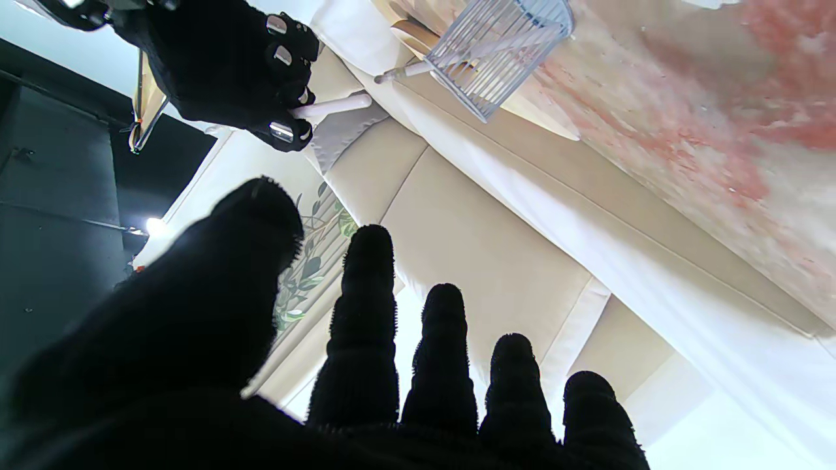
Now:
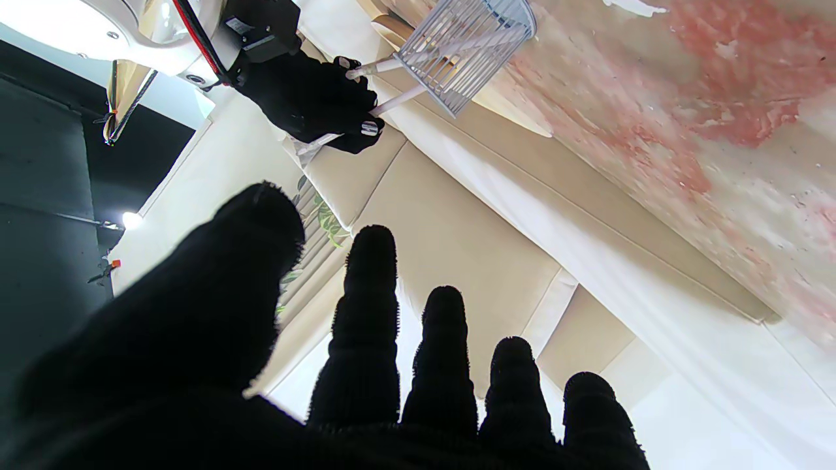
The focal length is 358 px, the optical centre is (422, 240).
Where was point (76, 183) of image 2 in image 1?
[102, 190]
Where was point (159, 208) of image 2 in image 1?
[182, 214]
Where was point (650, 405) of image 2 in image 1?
[692, 424]
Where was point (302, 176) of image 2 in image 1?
[322, 182]
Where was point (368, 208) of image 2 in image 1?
[389, 214]
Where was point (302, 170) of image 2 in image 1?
[322, 177]
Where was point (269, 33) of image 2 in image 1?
moved
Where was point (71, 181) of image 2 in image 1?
[98, 188]
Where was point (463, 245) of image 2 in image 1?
[487, 252]
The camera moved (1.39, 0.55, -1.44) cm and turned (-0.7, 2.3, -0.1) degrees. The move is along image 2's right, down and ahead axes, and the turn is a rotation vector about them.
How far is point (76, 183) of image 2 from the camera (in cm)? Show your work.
Match in image 1: (102, 190)
Lens distortion: small
Without the rotation = (102, 190) rotated by (0.7, -2.3, 0.1) degrees = (75, 183)
Shift in x = 75 - 76 = -1 px, too small to triangulate
Depth by eye ≈ 352.6 cm
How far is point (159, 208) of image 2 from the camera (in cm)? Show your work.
Match in image 1: (182, 214)
Lens distortion: small
Without the rotation = (182, 214) rotated by (0.7, -2.3, 0.1) degrees = (160, 208)
Shift in x = 160 - 159 = 1 px, too small to triangulate
Depth by eye ≈ 112.5 cm
